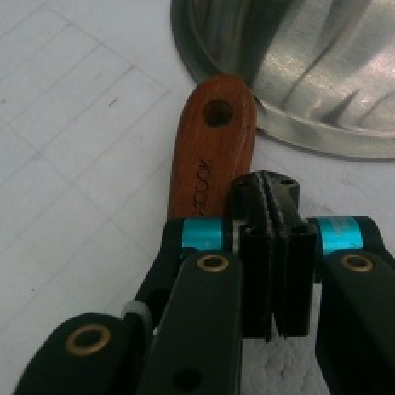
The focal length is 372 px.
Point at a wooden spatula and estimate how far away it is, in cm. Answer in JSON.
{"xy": [206, 153], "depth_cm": 10.5}
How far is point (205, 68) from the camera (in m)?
0.135
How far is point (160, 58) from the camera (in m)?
0.142
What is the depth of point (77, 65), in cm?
14.5
